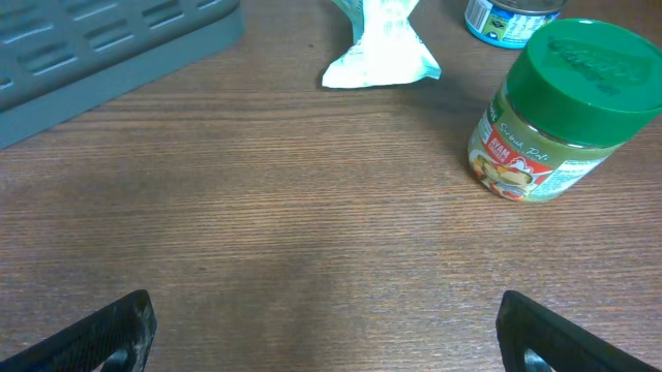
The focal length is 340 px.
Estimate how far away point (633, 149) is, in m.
0.235
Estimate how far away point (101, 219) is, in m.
0.201
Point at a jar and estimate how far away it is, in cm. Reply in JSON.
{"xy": [577, 98], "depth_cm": 14.4}
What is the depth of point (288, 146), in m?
0.232
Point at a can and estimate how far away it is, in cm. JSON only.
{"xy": [504, 21], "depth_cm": 27.3}
